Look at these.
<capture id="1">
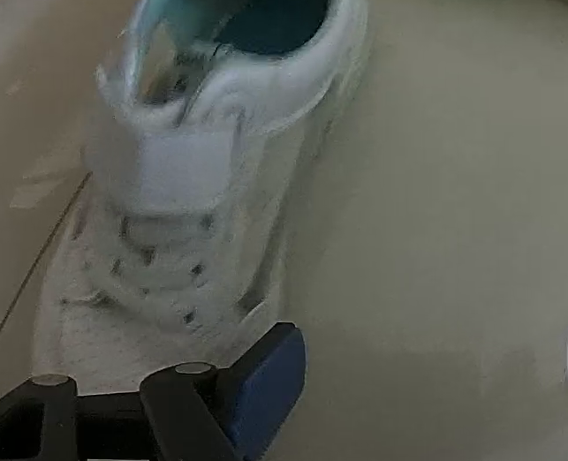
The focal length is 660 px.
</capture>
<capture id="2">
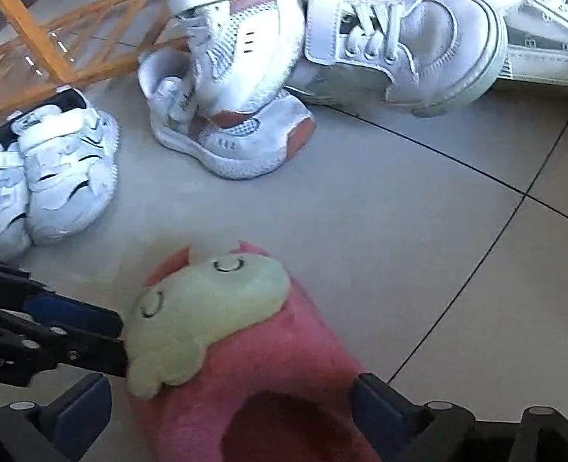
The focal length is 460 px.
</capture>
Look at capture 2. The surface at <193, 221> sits thirty-three centimetres from the camera.
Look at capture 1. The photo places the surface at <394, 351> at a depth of twenty centimetres.
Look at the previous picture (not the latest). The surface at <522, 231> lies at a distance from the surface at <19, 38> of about twenty-one centimetres.
